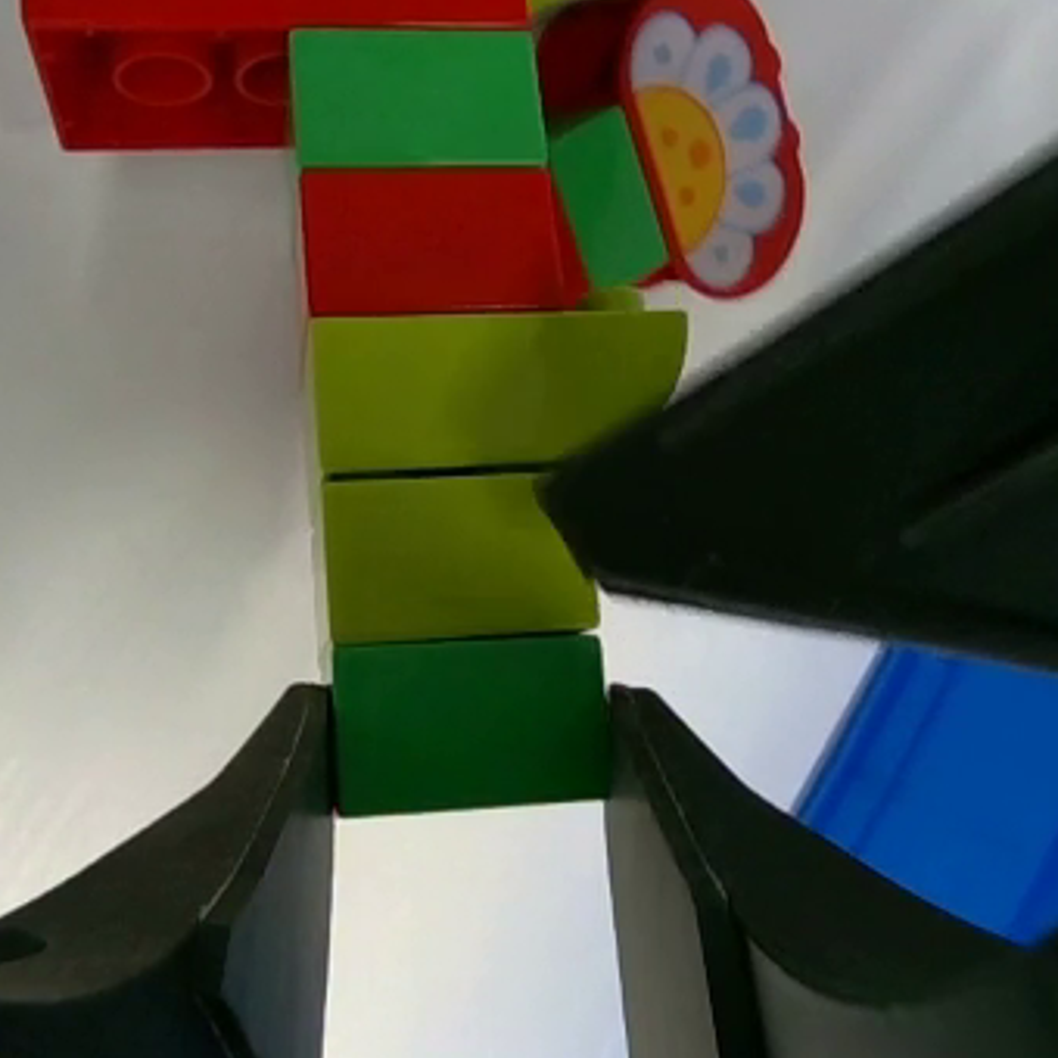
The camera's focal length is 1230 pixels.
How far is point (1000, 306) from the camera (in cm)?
11.8
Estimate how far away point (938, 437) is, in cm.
12.0
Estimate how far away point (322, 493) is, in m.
0.14
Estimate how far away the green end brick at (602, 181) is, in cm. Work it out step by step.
Physical size ~ 3.1 cm
Edges: (581, 122), (637, 280)
Size in the image = sqrt((637 - 581)**2 + (280 - 122)**2) = 168 px
Distance from the camera = focal length * physical size / size in the image = 1230 * 3.1 / 168 = 22.7 cm
